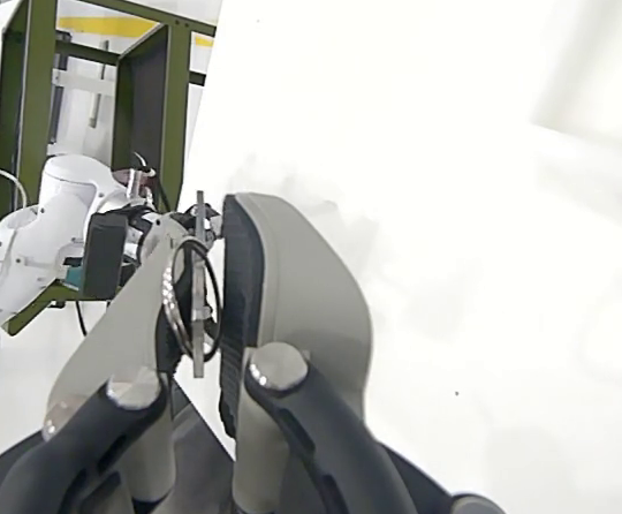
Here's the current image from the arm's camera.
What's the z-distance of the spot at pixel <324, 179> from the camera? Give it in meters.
Roughly 0.571 m.

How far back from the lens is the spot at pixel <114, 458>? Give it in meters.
Somewhere near 0.076 m.

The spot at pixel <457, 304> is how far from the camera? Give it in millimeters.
Somewhere near 446 mm.

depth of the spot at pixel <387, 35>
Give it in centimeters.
The depth is 51.1 cm.

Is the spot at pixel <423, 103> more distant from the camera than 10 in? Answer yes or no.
Yes

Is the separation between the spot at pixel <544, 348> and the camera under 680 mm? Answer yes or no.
Yes

